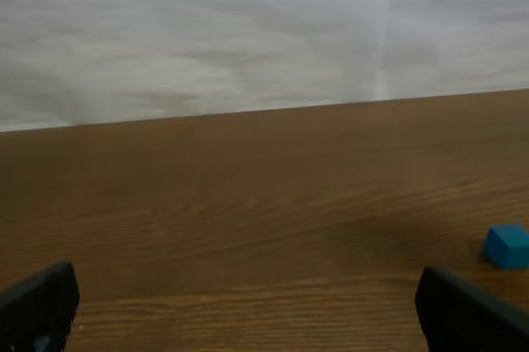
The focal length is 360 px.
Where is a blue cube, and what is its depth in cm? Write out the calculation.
Location: (510, 246)
Edge pixels: (511, 225), (511, 269)
Size in pixels = 269 - 225 = 44 px
True size ~ 3.7 cm
Depth = focal length * true size / size in pixels = 360 * 3.7 / 44 = 30.3 cm
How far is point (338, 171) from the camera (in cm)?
45.5
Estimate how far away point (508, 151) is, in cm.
46.6
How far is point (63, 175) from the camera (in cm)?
47.5
